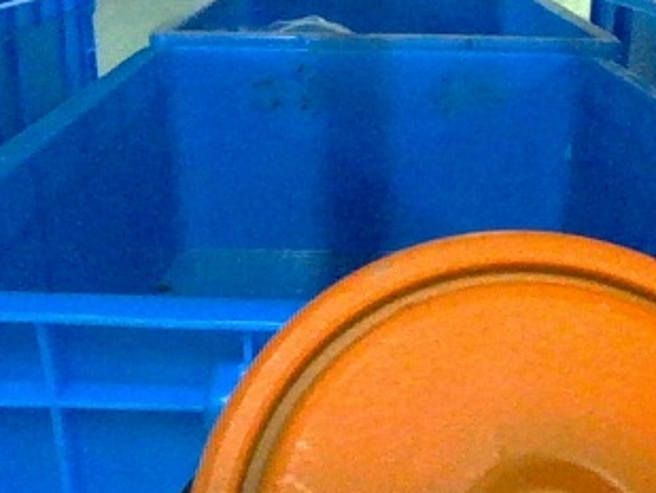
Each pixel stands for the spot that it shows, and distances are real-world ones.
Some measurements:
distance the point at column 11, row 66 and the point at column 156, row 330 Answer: 66.8 cm.
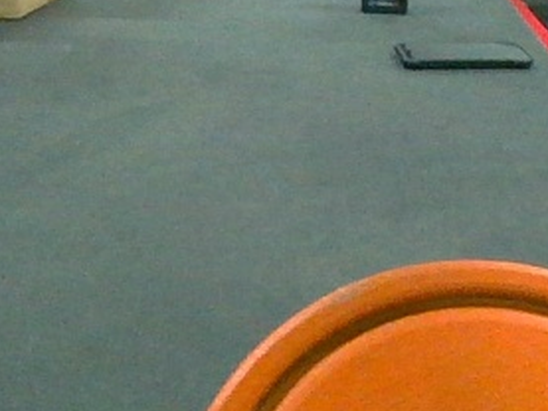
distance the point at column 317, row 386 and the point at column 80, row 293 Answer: 49.8 cm.
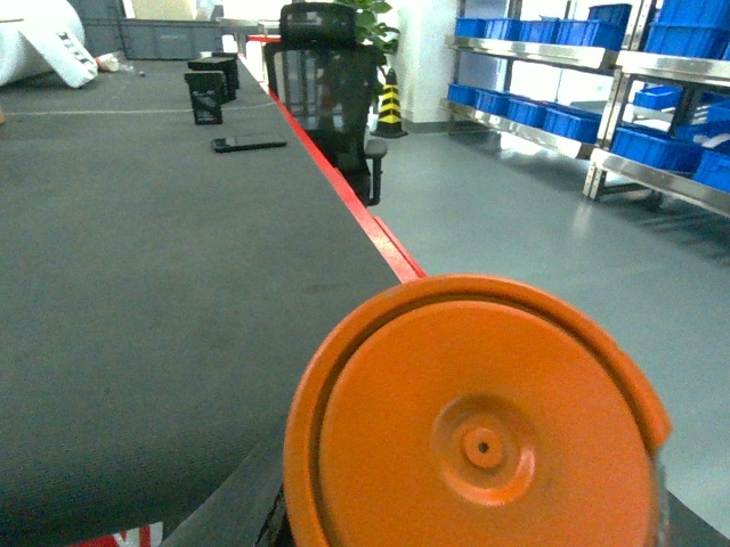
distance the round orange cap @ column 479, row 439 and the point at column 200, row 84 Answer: 137.6 cm.
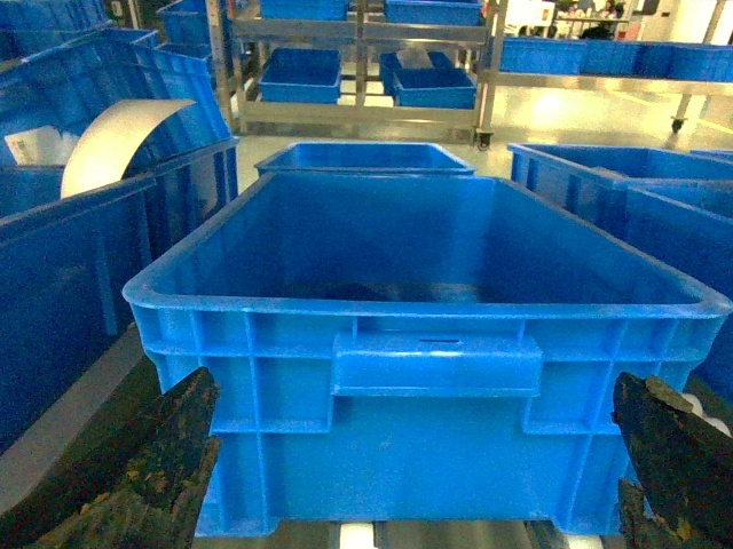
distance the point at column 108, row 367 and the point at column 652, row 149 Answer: 111.7 cm.
